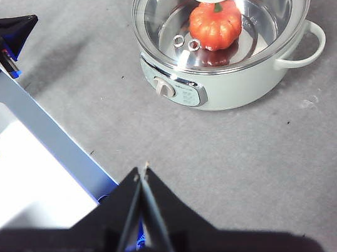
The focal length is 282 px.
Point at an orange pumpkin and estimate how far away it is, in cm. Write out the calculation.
Pixel: (215, 23)
Edges: (189, 29), (241, 22)
Size in the image = √((241 − 189)² + (29 − 22)²) = 52 px
Physical size ≈ 7.8 cm
Distance = focal length × physical size ÷ size in the image = 282 × 7.8 ÷ 52 = 42.3 cm
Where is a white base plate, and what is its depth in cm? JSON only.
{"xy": [10, 183], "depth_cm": 52.0}
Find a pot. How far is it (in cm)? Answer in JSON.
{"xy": [231, 77], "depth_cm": 36.3}
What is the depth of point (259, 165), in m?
0.432
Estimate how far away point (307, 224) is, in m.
0.389
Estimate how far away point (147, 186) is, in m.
0.109
